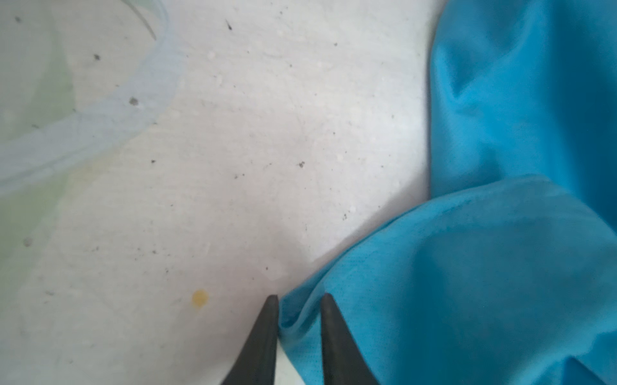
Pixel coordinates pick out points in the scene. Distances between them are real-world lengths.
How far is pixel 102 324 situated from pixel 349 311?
0.326ft

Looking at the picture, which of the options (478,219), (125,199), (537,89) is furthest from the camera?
(537,89)

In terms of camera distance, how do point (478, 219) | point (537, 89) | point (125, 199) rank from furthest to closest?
point (537, 89) > point (478, 219) > point (125, 199)

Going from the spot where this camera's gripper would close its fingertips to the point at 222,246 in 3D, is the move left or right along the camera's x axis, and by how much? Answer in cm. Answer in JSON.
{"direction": "left", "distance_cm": 3.3}

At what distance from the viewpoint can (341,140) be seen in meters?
0.112

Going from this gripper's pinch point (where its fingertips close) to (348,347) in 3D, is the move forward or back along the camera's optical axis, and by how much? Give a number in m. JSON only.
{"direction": "back", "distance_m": 0.029}

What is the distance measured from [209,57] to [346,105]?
68mm

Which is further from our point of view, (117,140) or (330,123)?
(330,123)

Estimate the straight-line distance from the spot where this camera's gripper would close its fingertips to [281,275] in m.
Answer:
0.016

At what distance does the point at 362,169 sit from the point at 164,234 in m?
0.096

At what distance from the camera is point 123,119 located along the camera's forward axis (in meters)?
0.086

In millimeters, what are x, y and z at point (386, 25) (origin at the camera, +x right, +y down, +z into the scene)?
(49, -85, 123)

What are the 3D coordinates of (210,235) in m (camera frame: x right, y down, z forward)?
(-0.039, 0.020, 0.093)

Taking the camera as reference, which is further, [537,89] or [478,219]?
[537,89]

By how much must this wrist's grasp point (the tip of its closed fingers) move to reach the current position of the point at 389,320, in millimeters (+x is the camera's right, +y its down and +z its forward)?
(44, 11, 11)

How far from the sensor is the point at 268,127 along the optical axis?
0.102 meters

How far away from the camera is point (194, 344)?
89 mm

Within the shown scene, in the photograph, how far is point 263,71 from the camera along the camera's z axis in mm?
102

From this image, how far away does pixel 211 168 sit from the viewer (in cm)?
9.4

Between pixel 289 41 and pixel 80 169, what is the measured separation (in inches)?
3.99

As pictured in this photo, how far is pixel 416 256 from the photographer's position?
11.0cm

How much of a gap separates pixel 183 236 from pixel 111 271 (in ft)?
0.088

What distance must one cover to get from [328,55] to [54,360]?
0.162m

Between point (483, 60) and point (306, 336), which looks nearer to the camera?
point (306, 336)

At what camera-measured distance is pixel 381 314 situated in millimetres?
105

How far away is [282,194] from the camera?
102 millimetres

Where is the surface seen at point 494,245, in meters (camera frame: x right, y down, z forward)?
(0.091, 0.027, 0.102)
